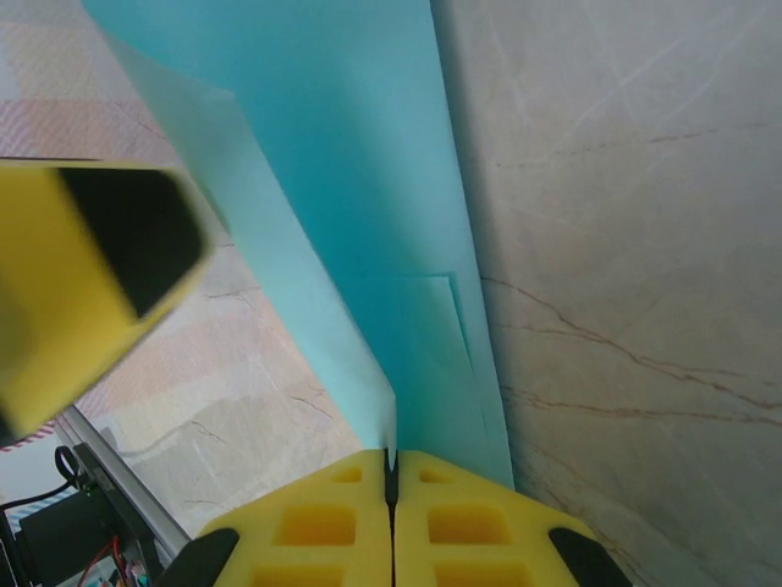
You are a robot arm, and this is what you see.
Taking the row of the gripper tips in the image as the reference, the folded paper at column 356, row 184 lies above it.
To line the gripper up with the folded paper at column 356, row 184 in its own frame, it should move 0.7 centimeters left and 5.1 centimeters up.
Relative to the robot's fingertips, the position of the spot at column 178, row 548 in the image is lower.
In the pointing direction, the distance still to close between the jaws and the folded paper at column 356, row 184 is 2.3 centimeters.
